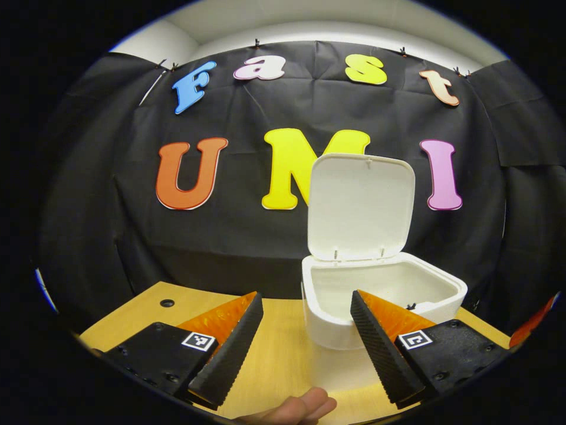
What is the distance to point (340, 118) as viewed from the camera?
1.838 feet

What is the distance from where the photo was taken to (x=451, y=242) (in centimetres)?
45.7

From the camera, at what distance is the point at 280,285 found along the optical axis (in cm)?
57.1

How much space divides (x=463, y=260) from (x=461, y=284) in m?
0.523

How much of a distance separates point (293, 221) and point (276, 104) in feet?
1.553

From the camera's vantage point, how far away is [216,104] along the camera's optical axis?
59.5cm

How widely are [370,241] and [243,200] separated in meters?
0.407

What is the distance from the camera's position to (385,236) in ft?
0.966

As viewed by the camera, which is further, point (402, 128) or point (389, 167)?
point (402, 128)

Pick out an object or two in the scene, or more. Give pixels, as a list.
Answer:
- open bin (382, 295)

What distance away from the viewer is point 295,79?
0.567m

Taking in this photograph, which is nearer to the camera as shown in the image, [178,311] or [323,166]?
[323,166]

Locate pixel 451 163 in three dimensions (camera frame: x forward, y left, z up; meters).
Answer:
(0.452, -0.591, 0.209)

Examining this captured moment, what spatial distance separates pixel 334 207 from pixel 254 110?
0.532 m

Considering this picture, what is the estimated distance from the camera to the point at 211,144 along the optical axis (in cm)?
59.4

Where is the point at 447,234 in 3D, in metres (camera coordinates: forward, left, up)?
(0.463, -0.563, -0.082)

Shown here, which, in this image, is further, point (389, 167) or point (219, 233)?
point (219, 233)

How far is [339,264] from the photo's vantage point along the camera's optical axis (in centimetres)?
29.4
